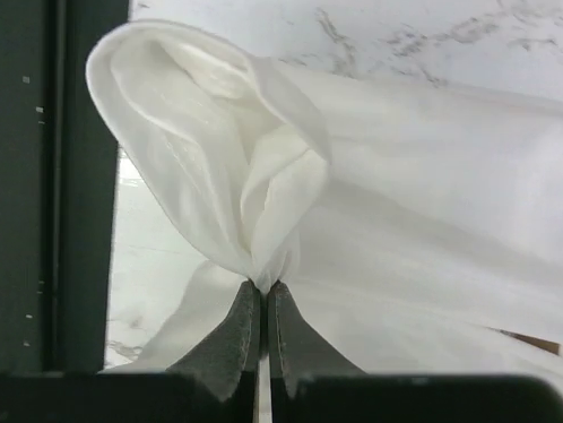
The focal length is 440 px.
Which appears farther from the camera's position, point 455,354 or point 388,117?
point 455,354

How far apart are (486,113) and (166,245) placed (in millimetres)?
191

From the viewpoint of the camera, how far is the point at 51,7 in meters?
0.216

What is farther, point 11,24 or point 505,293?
point 505,293

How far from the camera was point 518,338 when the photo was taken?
0.282 metres

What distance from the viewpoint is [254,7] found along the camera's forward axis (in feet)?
0.725

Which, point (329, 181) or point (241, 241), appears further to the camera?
point (329, 181)

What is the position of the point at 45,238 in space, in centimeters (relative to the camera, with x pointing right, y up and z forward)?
(-13.5, -1.5, 24.7)

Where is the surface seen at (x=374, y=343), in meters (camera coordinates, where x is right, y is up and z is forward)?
(0.059, -0.083, 0.275)

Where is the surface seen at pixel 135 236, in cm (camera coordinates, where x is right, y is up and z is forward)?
(-8.4, -1.5, 25.1)

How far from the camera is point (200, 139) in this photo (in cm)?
14.4

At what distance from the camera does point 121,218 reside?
24.7cm

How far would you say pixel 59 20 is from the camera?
21.7 centimetres

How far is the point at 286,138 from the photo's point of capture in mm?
146

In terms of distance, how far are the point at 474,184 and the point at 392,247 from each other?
0.057 meters

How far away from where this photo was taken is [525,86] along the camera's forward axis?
0.239 metres

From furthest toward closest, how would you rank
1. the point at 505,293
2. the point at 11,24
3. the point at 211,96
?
1. the point at 505,293
2. the point at 11,24
3. the point at 211,96

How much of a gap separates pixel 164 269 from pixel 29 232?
7.7 cm

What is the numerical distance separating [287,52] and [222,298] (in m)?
0.141

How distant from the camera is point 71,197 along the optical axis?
243mm

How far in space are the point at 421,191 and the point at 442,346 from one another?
10.3 cm

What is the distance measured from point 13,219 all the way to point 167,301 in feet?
0.320

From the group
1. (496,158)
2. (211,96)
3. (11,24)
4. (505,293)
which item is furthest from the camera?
(505,293)
